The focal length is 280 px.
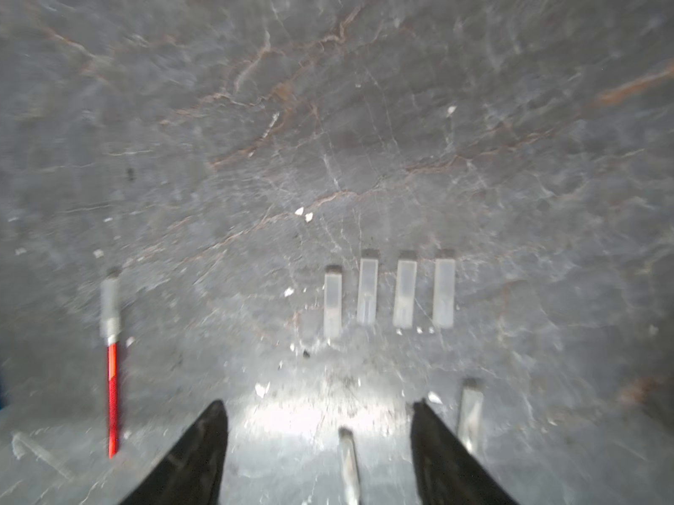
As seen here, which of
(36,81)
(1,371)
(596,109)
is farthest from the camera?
(1,371)

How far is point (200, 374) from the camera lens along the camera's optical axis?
21.5cm

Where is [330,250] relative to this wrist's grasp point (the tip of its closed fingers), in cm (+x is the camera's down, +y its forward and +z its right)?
(-5.2, 9.9, -0.1)

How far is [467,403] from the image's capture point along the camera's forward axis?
196 millimetres

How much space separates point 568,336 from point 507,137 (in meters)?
0.123

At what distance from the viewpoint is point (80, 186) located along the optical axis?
204mm

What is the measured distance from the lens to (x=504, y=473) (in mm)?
203

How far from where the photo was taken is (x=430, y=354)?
19.7 centimetres

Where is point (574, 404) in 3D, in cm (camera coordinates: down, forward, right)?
(9.2, 19.3, 15.4)

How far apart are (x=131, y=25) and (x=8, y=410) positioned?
0.322m

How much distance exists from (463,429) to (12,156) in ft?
1.265

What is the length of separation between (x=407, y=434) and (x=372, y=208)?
15.2 centimetres

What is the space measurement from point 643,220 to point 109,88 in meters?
0.354

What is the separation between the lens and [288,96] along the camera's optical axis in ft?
0.604

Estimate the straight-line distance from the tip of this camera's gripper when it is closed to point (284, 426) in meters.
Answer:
0.144

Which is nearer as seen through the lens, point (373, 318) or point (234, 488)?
point (373, 318)

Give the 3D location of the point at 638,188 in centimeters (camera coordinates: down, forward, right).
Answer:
(-3.5, 17.4, 17.5)

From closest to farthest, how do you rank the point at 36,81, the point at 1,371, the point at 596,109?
the point at 596,109, the point at 36,81, the point at 1,371

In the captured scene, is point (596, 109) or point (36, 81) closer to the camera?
point (596, 109)

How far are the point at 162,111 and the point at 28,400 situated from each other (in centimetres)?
26.4

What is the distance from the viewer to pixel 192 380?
21.6 cm

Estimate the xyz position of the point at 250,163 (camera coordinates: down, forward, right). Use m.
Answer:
(-0.057, 0.192, -0.060)

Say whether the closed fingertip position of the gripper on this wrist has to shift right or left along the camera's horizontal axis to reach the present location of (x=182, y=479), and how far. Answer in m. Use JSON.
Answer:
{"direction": "left", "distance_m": 0.031}

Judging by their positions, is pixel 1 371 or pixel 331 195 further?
pixel 1 371

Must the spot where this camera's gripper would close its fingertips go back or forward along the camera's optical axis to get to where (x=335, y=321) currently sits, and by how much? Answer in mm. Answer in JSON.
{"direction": "forward", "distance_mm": 105}

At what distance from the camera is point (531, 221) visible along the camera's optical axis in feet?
0.595

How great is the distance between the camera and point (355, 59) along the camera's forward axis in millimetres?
178
